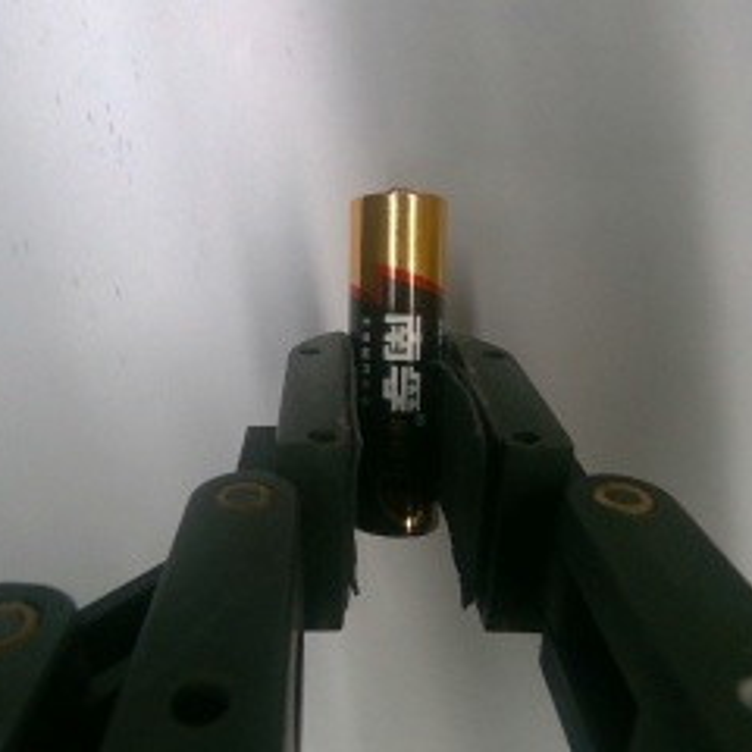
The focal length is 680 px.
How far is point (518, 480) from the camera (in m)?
0.072
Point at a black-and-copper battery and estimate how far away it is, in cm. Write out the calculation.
Location: (399, 217)
Edge pixels: (397, 189), (397, 534)
Span in pixels = 534 - 189 = 345 px
True span ~ 4.2 cm
Depth = focal length * true span / span in pixels = 680 * 4.2 / 345 = 8.3 cm
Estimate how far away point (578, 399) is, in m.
0.145
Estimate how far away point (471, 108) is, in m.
0.135
